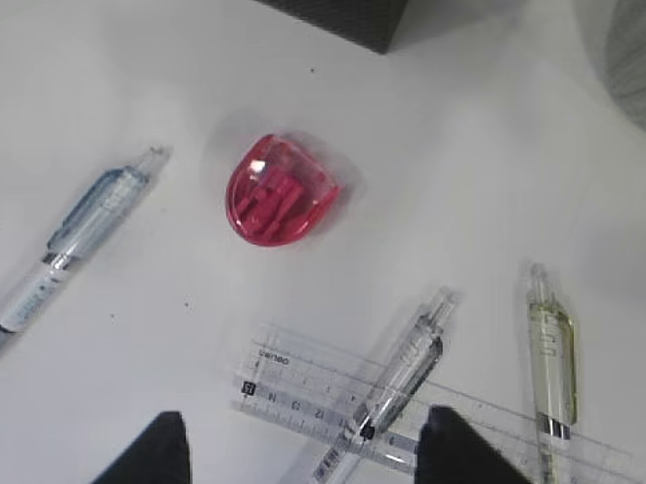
Question: From this photo, how wide is the pencil sharpener?
Answer: 37 mm

